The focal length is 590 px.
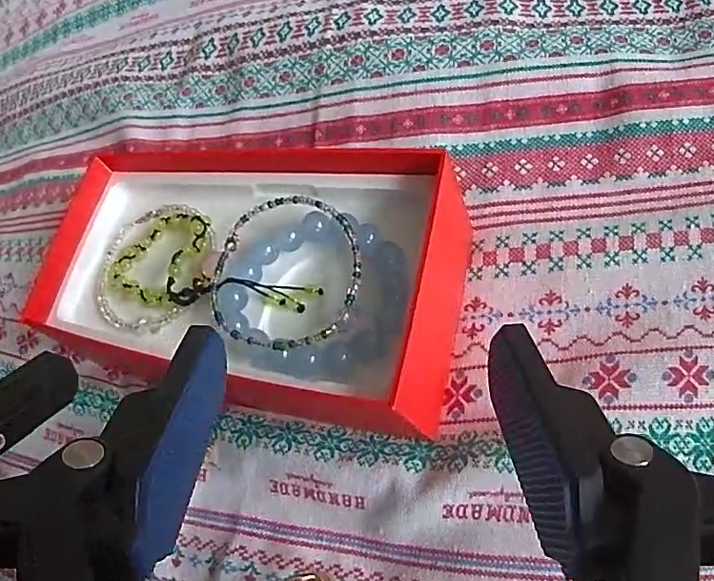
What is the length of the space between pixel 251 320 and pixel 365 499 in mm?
81

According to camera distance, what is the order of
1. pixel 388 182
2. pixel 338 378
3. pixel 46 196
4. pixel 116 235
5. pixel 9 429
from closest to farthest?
pixel 9 429 → pixel 338 378 → pixel 388 182 → pixel 116 235 → pixel 46 196

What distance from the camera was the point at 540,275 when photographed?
0.227 meters

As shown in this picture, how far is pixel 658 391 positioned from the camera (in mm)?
182

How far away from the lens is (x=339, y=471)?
21.6 cm

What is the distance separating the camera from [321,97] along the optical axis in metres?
0.292

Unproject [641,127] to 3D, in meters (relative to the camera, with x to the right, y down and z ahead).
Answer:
(0.123, -0.066, 0.224)

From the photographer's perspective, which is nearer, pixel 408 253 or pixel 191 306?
pixel 408 253

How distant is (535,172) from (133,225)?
188 millimetres

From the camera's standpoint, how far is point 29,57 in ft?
1.506

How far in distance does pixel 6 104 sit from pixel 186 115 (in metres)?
0.218

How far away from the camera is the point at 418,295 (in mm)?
182

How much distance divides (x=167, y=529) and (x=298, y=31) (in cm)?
29.0

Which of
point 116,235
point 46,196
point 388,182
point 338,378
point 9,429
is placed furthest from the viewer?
point 46,196

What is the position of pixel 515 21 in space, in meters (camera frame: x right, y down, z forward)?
(0.080, -0.132, 0.264)

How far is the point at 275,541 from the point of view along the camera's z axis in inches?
8.78

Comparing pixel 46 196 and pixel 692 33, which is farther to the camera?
pixel 46 196

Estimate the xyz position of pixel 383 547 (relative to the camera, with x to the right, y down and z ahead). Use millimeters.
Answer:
(10, 98, 209)

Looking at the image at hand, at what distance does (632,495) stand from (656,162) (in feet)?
0.623

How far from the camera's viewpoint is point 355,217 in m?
0.221

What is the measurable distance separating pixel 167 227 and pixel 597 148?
195 millimetres

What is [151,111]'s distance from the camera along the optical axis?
330 millimetres

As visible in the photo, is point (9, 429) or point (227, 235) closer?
point (9, 429)
